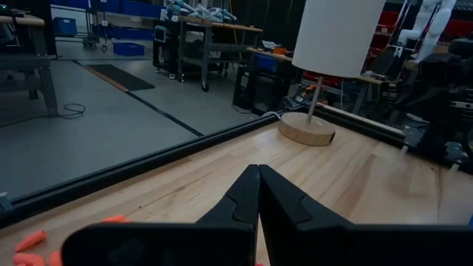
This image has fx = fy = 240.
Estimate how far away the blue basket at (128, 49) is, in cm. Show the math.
True size ≈ 59.0 cm
Edges: (113, 49), (144, 49)
Apparent size = 144 - 113 = 31 px
Depth = focal length * true size / apparent size = 240 * 59.0 / 31 = 456.8 cm
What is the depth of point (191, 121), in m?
2.66
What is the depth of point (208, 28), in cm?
354.9
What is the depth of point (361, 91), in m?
2.81
